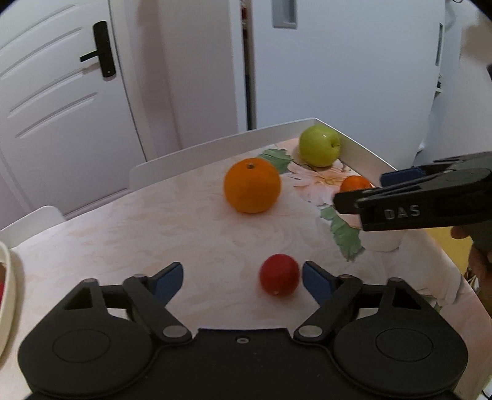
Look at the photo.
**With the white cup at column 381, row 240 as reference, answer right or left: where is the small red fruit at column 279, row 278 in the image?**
left

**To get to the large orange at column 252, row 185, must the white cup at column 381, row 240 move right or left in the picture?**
left

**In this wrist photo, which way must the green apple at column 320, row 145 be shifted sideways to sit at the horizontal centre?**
left

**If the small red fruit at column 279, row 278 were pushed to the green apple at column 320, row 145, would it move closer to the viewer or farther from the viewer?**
farther

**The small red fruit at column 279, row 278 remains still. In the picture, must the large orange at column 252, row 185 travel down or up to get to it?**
down

